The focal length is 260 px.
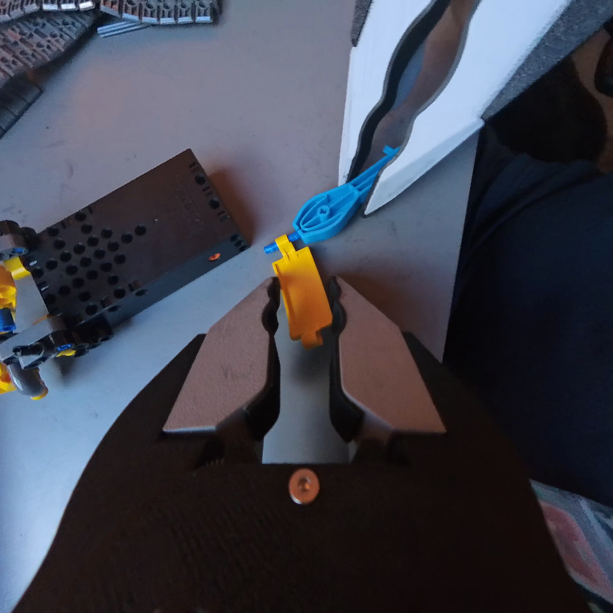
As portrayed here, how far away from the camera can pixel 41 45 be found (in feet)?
0.561

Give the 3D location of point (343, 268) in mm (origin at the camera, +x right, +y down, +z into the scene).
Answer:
(22, -23, 154)

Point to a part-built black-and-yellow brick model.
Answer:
(19,331)

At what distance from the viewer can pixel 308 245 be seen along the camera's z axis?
15.6 cm

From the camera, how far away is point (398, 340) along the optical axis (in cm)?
9.1

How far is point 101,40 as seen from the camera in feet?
0.588

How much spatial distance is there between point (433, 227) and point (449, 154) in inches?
1.95

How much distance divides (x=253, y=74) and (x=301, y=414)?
0.221m

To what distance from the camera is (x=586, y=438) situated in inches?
4.97

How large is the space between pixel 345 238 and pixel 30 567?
24.9 cm

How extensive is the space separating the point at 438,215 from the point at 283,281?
0.102 metres

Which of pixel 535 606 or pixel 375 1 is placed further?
pixel 375 1

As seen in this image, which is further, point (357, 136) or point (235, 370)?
point (357, 136)

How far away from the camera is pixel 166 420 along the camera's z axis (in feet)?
0.215

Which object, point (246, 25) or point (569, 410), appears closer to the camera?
point (569, 410)

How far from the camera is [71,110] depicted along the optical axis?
17.3 cm

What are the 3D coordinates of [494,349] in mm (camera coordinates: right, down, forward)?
(122, 28, 167)

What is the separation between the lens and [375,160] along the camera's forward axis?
16.2 centimetres
